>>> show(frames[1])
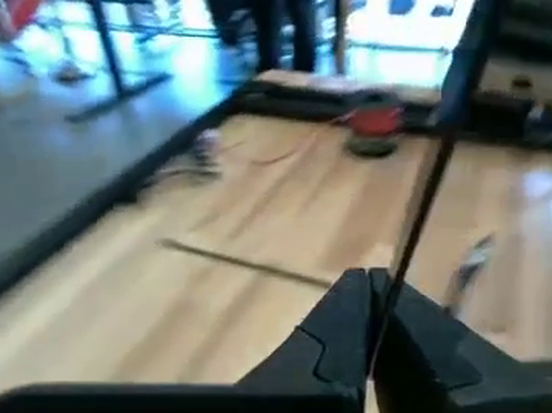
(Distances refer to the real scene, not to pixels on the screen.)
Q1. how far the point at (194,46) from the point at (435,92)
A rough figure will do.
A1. ~338 centimeters

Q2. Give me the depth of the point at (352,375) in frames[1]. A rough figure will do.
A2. ~6 centimeters

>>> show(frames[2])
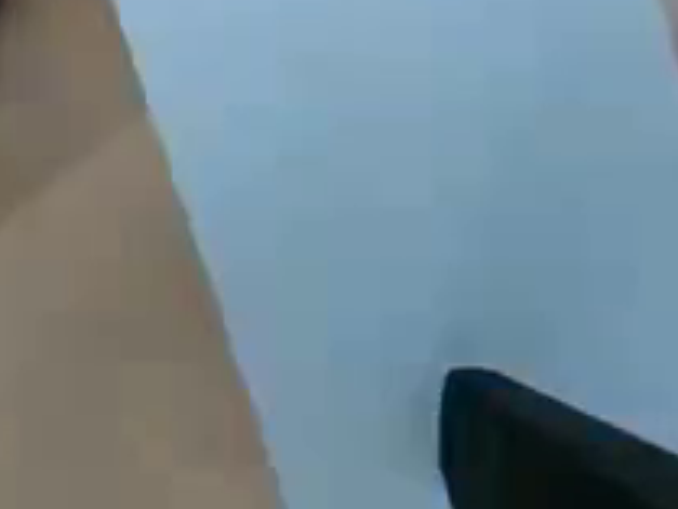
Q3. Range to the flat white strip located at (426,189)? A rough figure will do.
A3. ~11 centimeters

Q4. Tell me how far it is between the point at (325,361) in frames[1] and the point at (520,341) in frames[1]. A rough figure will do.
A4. ~35 centimeters

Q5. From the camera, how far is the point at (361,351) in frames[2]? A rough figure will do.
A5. ~12 centimeters

